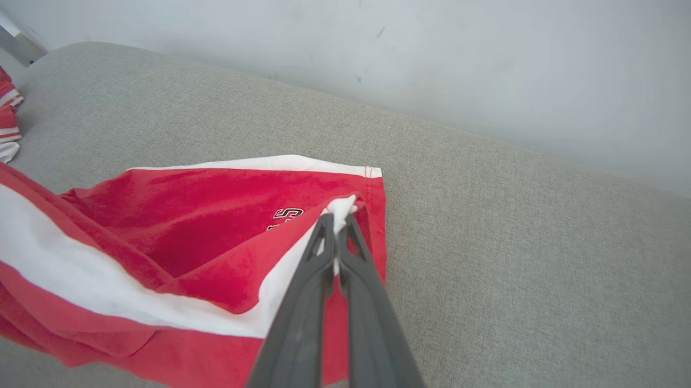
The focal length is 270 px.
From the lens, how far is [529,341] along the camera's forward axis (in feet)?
0.617

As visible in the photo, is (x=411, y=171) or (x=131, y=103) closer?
(x=411, y=171)

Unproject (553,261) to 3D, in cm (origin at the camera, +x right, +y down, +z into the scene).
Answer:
(17.3, 5.7, 21.5)

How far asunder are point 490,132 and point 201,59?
1.845 ft

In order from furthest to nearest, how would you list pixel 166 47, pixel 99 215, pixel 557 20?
pixel 166 47, pixel 557 20, pixel 99 215

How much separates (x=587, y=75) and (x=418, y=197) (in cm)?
27.1

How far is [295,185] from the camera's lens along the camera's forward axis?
23.2 centimetres

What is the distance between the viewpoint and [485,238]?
0.224m

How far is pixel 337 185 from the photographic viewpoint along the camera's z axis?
0.764 feet

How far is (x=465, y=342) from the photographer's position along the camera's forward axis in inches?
7.39

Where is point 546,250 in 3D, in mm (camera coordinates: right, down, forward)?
(171, 49, 220)

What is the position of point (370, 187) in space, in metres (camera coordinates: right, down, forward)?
(0.023, -0.005, 0.238)

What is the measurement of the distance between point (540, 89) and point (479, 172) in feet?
0.611

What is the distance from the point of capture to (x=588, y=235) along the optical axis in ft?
0.747

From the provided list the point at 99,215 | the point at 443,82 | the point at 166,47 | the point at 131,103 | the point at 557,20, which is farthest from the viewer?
the point at 166,47

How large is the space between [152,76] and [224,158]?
0.621ft

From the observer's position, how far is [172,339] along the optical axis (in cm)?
16.8

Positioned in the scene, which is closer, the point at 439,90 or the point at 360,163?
the point at 360,163

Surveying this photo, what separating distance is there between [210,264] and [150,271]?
0.046 meters

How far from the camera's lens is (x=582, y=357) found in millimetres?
183

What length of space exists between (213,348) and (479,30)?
40.6 centimetres

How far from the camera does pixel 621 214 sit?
0.240 metres

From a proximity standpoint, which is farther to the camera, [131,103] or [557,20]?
[131,103]
